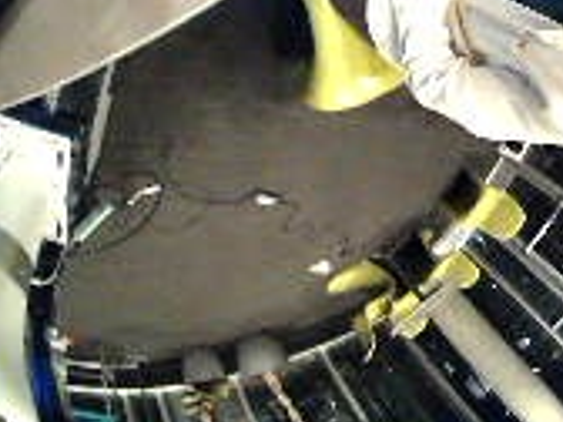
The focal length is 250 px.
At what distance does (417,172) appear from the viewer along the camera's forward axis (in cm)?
181.8

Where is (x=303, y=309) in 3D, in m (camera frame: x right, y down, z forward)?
(0.211, 1.072, 2.731)

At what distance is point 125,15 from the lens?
0.492 feet

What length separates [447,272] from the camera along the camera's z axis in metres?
2.541

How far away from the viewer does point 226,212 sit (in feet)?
4.516

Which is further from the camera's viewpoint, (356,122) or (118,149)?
(356,122)

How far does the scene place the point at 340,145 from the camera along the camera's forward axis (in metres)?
1.325

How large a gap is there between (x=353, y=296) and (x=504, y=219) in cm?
191.2

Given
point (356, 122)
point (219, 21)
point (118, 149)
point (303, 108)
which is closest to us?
point (219, 21)

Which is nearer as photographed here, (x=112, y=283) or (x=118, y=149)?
(x=118, y=149)

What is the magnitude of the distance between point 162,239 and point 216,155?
1.963 feet

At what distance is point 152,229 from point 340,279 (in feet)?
5.969

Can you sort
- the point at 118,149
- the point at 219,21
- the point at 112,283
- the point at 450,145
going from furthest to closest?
1. the point at 450,145
2. the point at 112,283
3. the point at 118,149
4. the point at 219,21

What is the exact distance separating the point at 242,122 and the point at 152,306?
1.545 m

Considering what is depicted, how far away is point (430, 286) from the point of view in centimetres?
268.2

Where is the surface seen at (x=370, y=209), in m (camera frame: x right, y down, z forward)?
(0.676, 0.008, 1.888)

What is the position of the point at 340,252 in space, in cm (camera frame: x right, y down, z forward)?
(48.8, 37.0, 215.7)

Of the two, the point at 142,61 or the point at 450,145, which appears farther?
the point at 450,145

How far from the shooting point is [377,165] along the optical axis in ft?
5.140

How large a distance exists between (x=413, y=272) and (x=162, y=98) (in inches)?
116.47

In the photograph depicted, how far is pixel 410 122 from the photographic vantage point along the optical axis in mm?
1405

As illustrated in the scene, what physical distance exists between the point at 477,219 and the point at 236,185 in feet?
7.501

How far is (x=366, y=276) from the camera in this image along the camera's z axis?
7.956 ft
